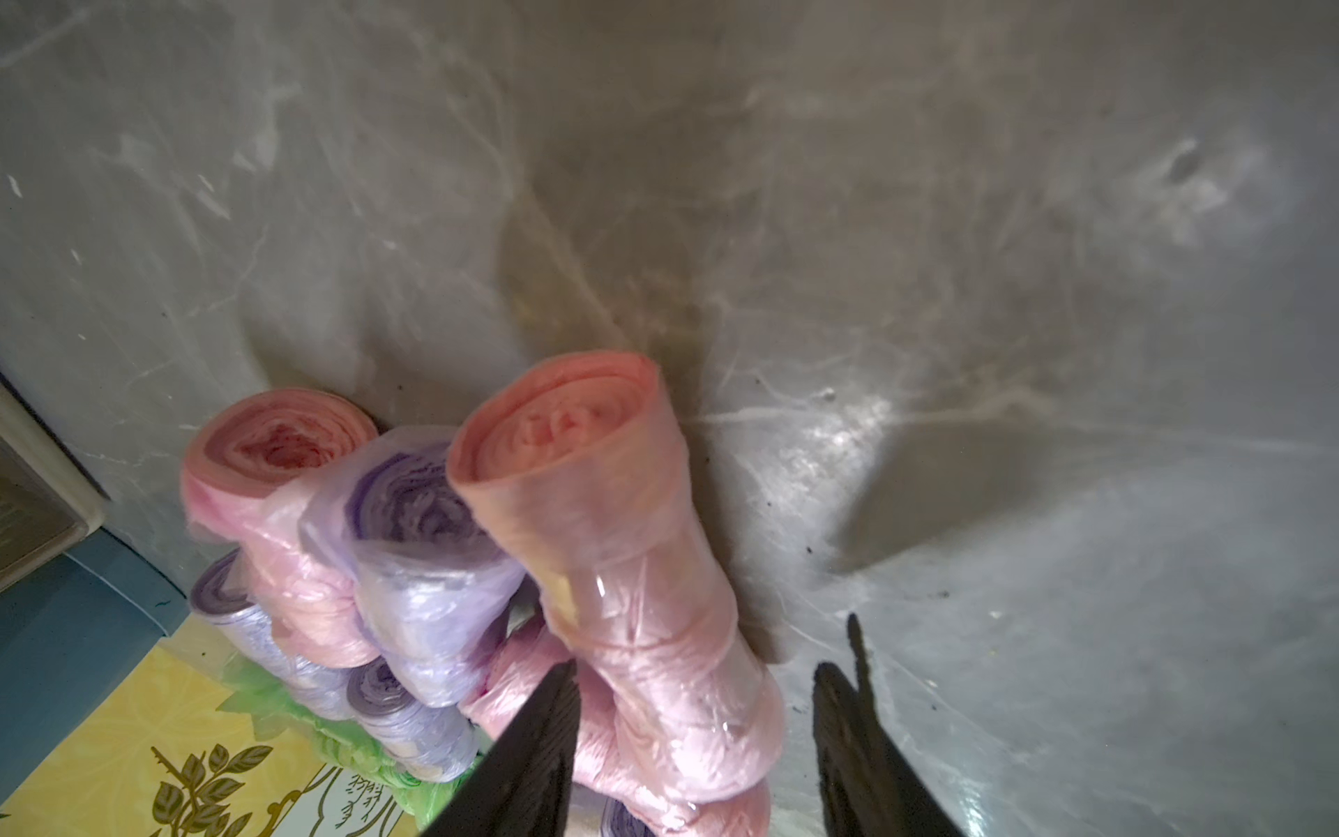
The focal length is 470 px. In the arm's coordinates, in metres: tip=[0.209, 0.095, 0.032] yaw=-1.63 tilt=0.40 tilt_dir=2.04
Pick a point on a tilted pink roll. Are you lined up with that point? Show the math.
Tilted pink roll: at (651, 581)
Where the gripper would land: (687, 689)
Offset right in the image ≈ -0.008 m
Offset up in the image ≈ 0.029 m
Image right, in the arm's axes = (cos(yaw), sin(yaw)) = (cos(-1.63), sin(-1.63)) = (-0.059, -0.998)
Image up, in the arm's axes = (-sin(yaw), cos(yaw)) = (0.998, -0.059)
Move = offset right × image right + offset up × image up = -0.008 × (-0.059, -0.998) + 0.029 × (0.998, -0.059) = (0.029, 0.006) m
Target = tip + move = (0.209, 0.095) + (0.029, 0.006) = (0.238, 0.101) m
Length of the move = √(0.029² + 0.006²) = 0.030 m
Lined up (within 0.02 m)? 0.030 ≥ 0.02, so no
